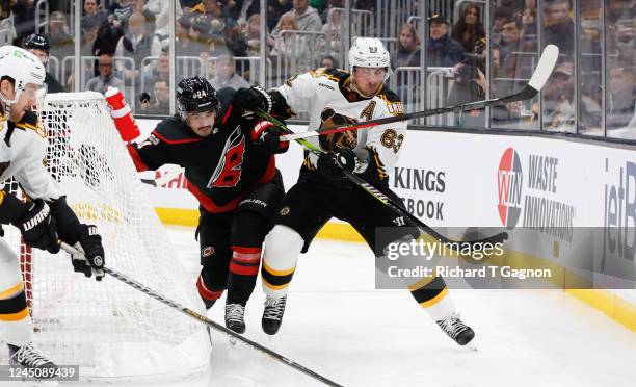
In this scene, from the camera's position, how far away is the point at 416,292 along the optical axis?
25.5ft

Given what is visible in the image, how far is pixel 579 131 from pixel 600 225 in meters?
0.88

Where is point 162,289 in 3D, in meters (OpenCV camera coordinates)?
(-0.53, 0.33, 7.40)

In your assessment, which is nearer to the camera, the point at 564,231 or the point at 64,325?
the point at 64,325

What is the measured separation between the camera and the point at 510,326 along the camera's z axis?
28.5 ft

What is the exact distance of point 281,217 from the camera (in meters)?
7.55

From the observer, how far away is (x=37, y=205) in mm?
6289

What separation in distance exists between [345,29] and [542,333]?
5262 millimetres

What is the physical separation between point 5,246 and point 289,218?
4.74 ft

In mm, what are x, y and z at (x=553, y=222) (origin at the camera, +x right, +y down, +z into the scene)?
(1069, 130, 9817)

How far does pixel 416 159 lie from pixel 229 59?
2.86m

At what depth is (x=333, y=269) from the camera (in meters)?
11.1

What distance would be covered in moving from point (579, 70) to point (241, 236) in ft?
9.62

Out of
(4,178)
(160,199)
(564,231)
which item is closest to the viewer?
(4,178)

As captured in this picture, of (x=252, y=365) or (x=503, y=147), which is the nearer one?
(x=252, y=365)

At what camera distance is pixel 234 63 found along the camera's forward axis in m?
14.5

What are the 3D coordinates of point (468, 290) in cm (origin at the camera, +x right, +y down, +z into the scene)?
(70, 45, 1003)

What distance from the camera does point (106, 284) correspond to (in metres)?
7.44

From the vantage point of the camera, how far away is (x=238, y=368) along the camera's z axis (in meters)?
7.33

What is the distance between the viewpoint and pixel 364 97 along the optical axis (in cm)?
785

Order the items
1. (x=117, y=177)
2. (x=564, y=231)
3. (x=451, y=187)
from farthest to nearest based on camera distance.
1. (x=451, y=187)
2. (x=564, y=231)
3. (x=117, y=177)

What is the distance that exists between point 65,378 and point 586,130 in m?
3.52

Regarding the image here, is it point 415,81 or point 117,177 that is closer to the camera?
point 117,177
